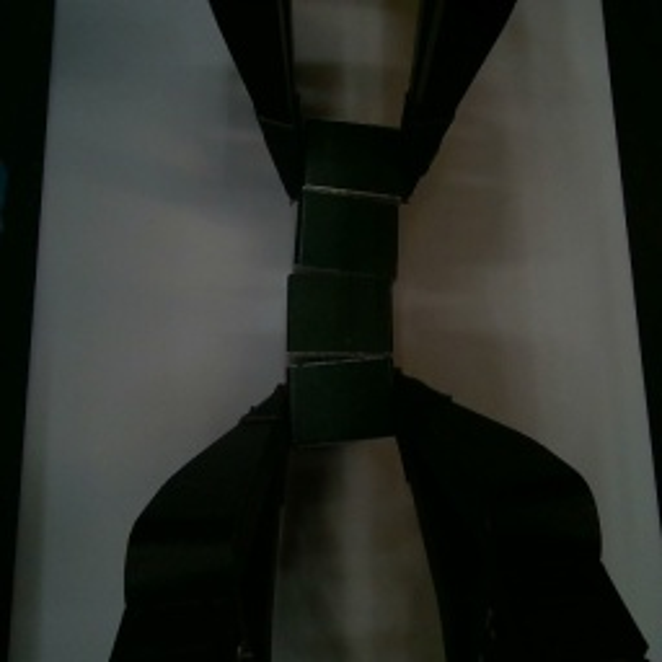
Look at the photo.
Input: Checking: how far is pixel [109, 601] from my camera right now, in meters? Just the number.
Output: 0.144
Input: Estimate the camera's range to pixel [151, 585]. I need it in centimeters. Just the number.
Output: 6.9
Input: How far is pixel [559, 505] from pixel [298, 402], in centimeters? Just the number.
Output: 7.8
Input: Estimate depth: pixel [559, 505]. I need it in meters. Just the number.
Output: 0.073
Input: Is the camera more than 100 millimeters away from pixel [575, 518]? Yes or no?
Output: no
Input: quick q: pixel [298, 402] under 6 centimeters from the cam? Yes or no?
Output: no
